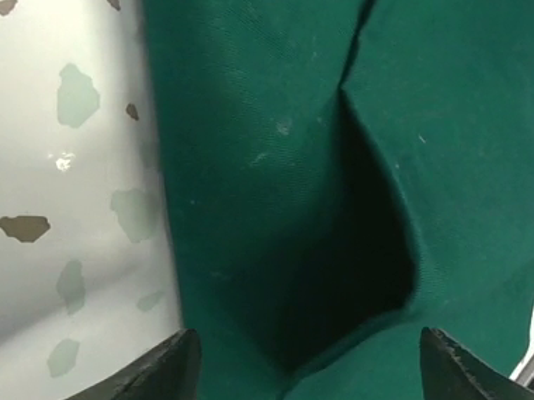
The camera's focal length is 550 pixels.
0.06 metres forward along the gripper axis — would that still leave it short of the green cloth @ (346,49)?
yes
Quick one: is the green cloth @ (346,49) leftward of the tool tip?
no
